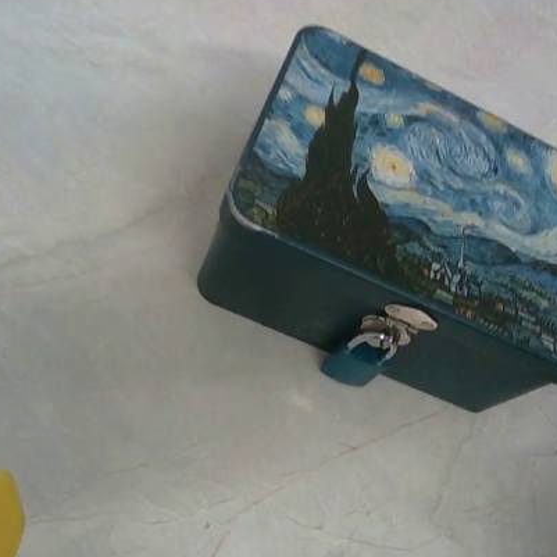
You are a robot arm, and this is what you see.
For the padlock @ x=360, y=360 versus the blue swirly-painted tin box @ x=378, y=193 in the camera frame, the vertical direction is down.
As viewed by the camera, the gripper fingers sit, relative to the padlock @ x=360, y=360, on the left.
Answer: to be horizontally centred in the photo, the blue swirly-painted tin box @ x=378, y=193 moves left.
